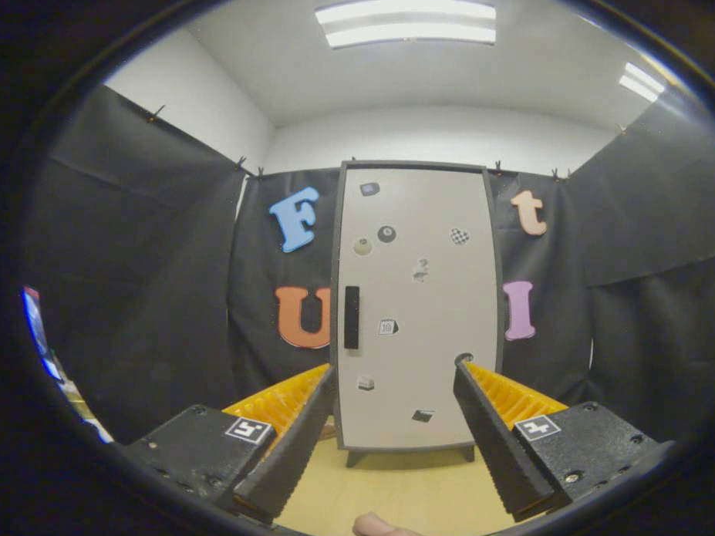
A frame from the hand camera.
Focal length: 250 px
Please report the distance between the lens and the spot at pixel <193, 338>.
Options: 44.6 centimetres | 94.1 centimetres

94.1 centimetres

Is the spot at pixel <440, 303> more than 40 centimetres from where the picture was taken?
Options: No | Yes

Yes

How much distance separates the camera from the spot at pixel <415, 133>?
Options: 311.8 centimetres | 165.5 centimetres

165.5 centimetres

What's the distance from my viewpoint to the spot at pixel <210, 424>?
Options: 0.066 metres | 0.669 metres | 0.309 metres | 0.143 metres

0.066 metres

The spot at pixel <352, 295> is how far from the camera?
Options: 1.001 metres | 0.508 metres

0.508 metres

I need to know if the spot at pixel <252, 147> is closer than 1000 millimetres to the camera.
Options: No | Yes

No

